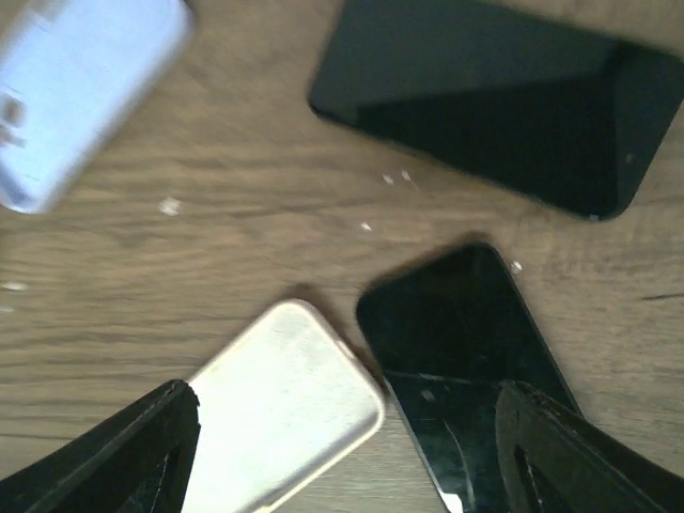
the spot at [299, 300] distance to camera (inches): 8.0
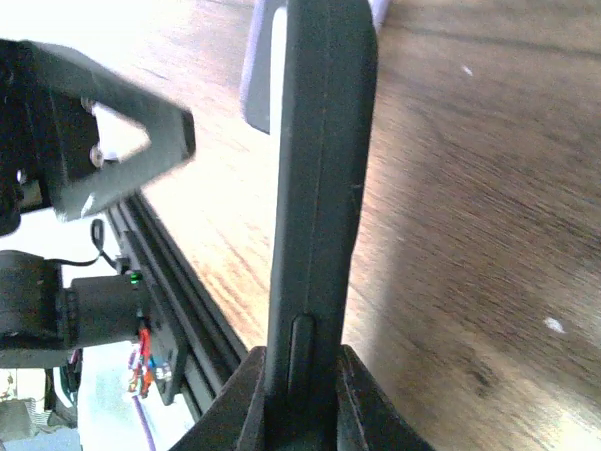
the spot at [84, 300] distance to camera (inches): 12.9
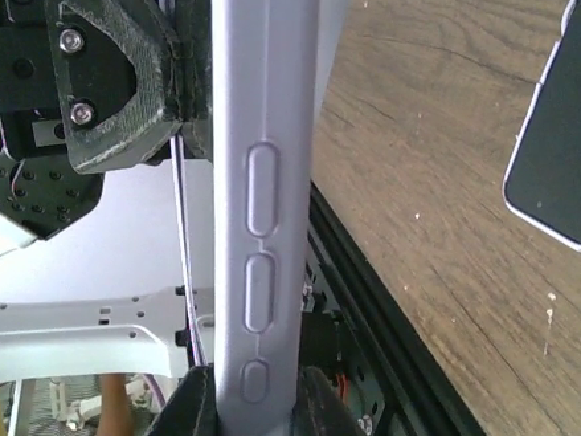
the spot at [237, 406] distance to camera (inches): 3.1
